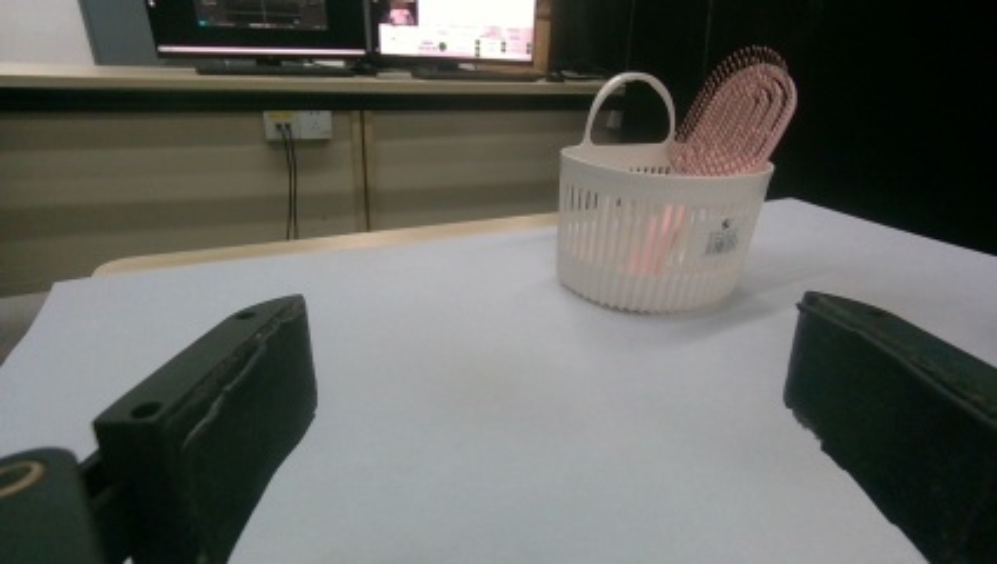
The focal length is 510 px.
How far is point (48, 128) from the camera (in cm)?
112.9
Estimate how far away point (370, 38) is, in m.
1.67
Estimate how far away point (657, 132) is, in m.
1.43
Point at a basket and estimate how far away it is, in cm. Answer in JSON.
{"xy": [654, 229], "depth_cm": 33.1}
